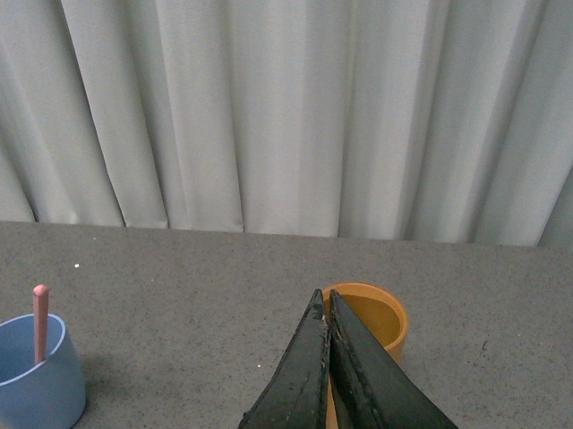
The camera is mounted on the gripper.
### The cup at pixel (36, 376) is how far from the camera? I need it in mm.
295 millimetres

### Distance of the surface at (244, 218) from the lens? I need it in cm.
66.9 centimetres

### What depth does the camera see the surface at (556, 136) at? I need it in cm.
53.5 centimetres

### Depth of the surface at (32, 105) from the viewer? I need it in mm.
555 millimetres

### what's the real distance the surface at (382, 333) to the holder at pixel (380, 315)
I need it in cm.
1.7 centimetres

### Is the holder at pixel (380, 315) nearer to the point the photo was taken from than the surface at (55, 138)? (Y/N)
Y

